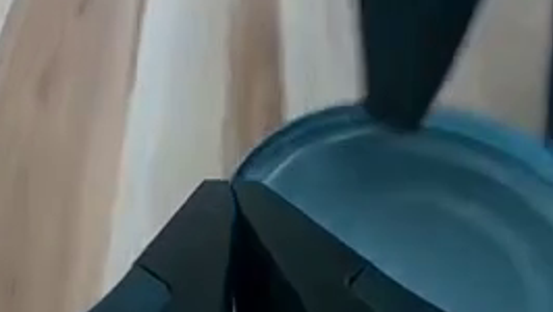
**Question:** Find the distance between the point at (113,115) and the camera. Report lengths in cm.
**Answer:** 18.4 cm

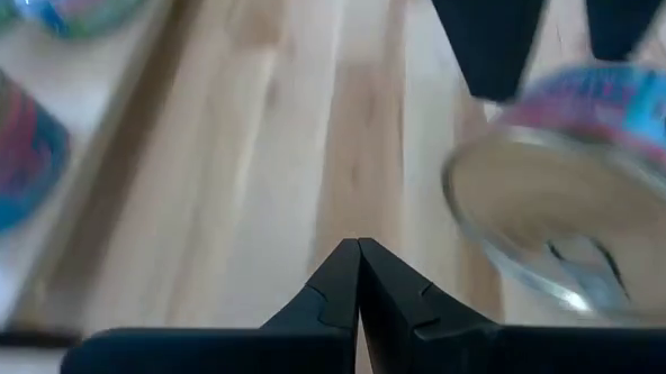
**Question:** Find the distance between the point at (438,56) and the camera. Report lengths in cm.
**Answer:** 22.6 cm

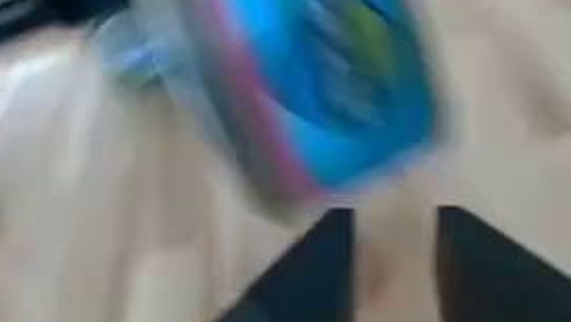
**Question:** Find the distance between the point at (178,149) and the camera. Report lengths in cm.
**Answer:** 40.3 cm

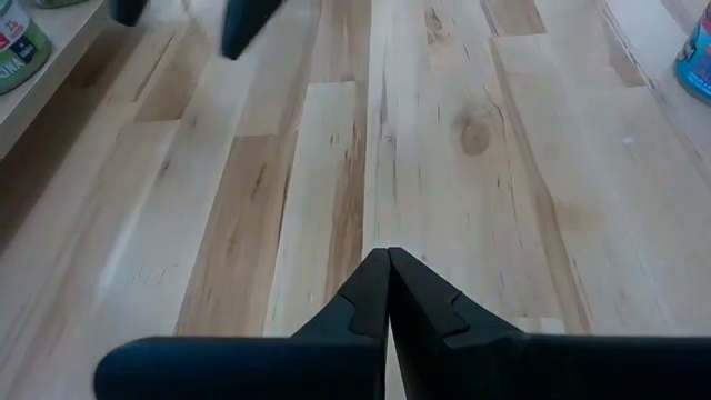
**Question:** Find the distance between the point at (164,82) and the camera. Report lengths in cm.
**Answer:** 27.9 cm

